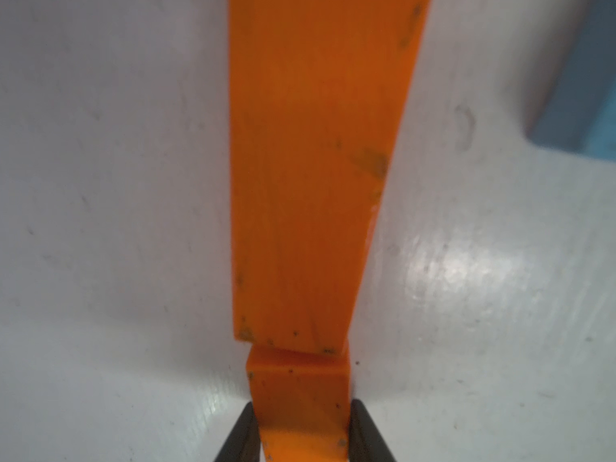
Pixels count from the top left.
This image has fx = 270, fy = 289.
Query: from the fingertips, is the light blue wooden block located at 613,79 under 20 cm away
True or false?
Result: true
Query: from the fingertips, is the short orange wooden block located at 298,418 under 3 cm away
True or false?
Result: true
